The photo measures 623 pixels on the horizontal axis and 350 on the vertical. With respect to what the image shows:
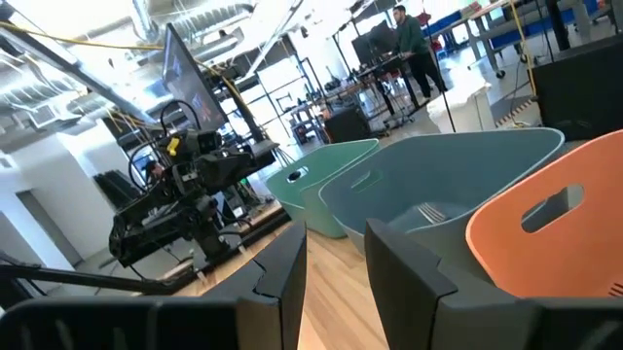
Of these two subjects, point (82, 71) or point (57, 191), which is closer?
point (82, 71)

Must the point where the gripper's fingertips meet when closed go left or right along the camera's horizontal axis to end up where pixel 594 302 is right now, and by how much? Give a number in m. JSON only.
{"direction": "right", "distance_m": 0.021}

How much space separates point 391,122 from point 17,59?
4853 millimetres

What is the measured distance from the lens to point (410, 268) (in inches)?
2.72

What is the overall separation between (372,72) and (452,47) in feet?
6.03

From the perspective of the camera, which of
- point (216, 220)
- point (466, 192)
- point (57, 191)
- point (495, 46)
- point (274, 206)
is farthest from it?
point (57, 191)

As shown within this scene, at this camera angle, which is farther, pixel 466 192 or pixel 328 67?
pixel 328 67

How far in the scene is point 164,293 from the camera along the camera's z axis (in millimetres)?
700

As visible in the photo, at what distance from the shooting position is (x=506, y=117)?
3061mm

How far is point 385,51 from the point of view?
433.9cm

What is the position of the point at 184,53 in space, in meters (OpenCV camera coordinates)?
(-0.427, -0.423, 1.079)

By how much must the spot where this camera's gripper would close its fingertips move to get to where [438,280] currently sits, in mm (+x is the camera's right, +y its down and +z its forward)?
(16, 3, -45)

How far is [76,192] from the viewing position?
520.9cm

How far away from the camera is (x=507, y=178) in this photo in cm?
36.9

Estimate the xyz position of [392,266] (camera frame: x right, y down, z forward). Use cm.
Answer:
(2.1, 2.2, 7.9)

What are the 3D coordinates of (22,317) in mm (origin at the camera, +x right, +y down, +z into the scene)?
(-30, 15, 33)

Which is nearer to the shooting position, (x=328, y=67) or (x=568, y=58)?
(x=568, y=58)

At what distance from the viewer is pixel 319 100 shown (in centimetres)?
551.7

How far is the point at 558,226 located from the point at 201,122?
4.122ft

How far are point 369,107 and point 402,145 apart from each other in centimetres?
501.5

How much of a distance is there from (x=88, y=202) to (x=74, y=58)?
2786 mm

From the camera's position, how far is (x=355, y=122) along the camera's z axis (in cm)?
490.9

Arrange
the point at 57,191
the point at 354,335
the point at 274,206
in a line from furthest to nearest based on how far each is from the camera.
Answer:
the point at 57,191 > the point at 274,206 > the point at 354,335

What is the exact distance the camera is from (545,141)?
307 millimetres

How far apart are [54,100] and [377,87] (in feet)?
15.84

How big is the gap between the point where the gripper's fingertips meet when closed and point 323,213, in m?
0.44

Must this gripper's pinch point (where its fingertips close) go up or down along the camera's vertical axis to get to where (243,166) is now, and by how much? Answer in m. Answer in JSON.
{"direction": "up", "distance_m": 0.039}
